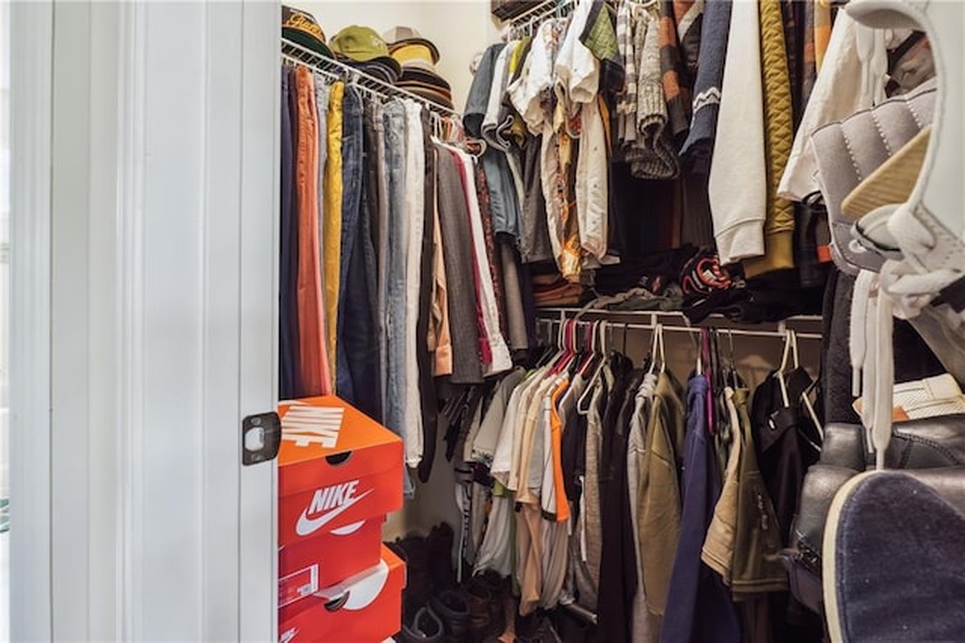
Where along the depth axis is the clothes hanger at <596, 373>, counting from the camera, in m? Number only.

1.66

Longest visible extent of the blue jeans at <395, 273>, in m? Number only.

1.07

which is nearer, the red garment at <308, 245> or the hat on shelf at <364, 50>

red garment

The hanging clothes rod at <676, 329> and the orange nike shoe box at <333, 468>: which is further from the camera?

hanging clothes rod

